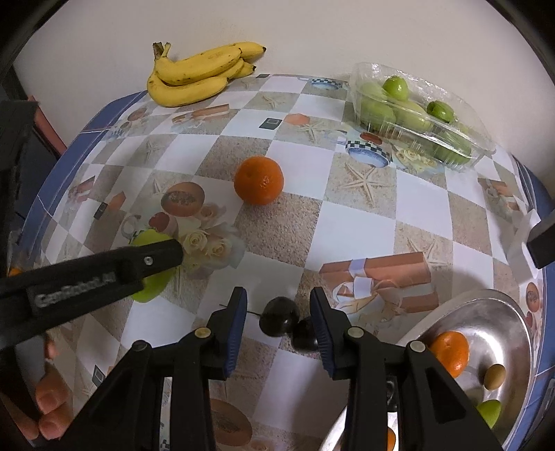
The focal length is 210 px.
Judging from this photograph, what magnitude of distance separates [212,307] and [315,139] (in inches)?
7.59

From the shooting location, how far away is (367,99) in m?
0.180

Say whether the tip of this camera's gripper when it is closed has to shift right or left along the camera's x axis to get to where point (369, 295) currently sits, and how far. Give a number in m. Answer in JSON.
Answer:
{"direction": "right", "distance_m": 0.068}

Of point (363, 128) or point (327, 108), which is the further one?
point (327, 108)

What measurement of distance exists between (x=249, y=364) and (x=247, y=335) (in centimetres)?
2.2

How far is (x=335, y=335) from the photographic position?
81mm

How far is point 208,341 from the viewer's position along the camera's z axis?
7.4cm

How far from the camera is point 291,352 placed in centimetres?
13.4

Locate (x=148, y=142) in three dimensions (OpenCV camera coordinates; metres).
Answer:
(-0.189, -0.143, 0.249)

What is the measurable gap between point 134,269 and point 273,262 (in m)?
0.107

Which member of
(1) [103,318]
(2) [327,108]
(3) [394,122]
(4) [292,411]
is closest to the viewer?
(4) [292,411]

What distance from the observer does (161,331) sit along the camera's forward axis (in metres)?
0.145

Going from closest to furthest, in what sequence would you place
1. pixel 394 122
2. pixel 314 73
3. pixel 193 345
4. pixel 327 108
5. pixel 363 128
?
1. pixel 193 345
2. pixel 394 122
3. pixel 363 128
4. pixel 327 108
5. pixel 314 73

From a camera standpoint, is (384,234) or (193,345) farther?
(384,234)

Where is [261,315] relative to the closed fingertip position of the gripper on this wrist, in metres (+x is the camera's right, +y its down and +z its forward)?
(-0.012, 0.019, 0.017)

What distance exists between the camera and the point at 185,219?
186 mm

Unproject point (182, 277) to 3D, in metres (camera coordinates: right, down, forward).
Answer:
(-0.078, 0.032, 0.163)

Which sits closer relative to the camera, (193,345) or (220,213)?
(193,345)

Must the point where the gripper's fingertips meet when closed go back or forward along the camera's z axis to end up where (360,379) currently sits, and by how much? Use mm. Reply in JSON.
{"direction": "back", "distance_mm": 75}

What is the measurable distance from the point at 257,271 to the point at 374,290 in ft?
0.295

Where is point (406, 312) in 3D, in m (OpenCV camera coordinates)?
(0.100, 0.057, 0.134)

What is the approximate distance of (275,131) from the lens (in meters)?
0.221

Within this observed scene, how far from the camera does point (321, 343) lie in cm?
9.0

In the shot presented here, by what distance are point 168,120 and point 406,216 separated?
0.352 metres

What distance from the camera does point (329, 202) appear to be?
0.177 meters

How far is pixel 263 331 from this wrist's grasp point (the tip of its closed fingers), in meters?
0.029

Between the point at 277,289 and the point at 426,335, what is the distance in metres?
0.116
